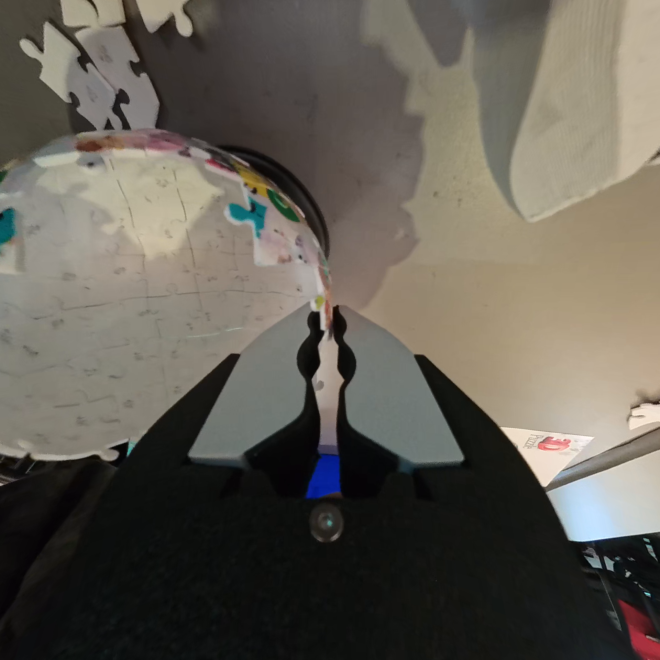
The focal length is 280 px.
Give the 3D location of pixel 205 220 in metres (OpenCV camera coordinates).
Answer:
(-0.066, -0.058, 0.146)

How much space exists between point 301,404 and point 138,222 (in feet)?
0.421

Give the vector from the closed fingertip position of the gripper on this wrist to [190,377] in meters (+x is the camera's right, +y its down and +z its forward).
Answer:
(-0.082, 0.038, 0.021)

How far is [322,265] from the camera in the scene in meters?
0.100

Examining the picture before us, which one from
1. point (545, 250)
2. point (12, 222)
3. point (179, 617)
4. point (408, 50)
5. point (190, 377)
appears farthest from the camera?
point (190, 377)

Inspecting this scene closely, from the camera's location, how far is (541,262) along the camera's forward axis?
137mm

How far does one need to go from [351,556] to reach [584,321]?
0.599 ft

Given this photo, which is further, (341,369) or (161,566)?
(341,369)

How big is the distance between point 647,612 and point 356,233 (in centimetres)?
297.9

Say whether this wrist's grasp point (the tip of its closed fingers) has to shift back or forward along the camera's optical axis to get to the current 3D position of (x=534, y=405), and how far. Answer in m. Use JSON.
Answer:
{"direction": "forward", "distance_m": 0.081}

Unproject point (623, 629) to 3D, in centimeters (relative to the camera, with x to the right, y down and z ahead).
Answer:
(171.1, 174.9, 161.5)

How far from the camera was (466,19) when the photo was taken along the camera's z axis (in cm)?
8.6

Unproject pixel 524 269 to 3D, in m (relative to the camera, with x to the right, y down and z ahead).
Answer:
(0.099, -0.031, 0.141)

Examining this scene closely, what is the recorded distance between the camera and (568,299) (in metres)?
0.148

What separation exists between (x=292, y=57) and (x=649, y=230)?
159 mm

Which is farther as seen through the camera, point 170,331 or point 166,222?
point 170,331

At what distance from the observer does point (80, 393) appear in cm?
12.3

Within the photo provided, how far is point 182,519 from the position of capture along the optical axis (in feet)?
0.162

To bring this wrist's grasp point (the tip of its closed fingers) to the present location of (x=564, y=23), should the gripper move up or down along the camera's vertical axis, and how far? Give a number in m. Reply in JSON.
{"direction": "up", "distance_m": 0.017}

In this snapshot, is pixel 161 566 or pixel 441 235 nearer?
pixel 161 566

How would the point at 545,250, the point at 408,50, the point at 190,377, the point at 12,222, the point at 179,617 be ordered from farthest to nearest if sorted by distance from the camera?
the point at 190,377, the point at 545,250, the point at 408,50, the point at 12,222, the point at 179,617

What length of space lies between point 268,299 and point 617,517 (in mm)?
521

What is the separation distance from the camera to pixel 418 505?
51 mm

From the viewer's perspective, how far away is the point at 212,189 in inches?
5.06

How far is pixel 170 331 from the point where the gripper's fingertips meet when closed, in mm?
97

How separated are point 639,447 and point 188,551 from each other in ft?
1.128

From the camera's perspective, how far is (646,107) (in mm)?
31
